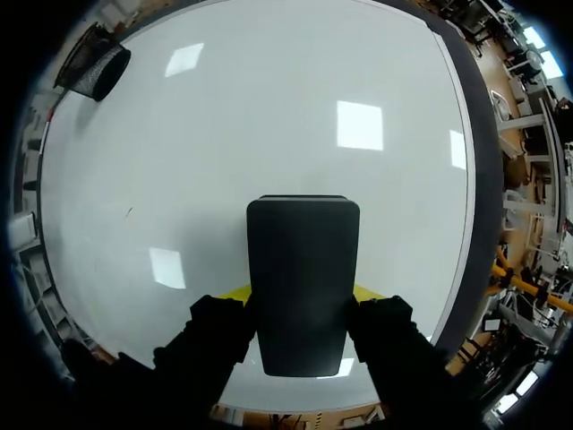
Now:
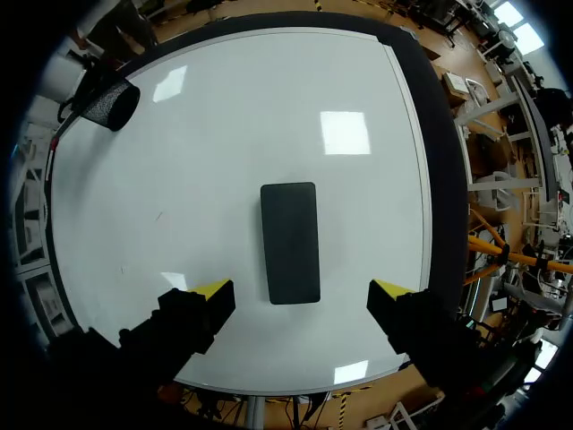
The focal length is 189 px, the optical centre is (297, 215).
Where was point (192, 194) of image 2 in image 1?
[167, 188]
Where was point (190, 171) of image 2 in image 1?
[167, 155]
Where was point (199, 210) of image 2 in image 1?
[174, 211]
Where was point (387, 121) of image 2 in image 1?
[440, 120]
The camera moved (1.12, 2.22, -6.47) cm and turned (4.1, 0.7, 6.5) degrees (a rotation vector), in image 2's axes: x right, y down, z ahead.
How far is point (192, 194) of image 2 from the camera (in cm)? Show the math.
In image 1: (167, 188)
Lens distortion: too large to triangulate
Estimated depth ≈ 18.8 cm
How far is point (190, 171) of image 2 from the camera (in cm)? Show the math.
In image 1: (167, 155)
Lens distortion: too large to triangulate
Estimated depth ≈ 18.6 cm
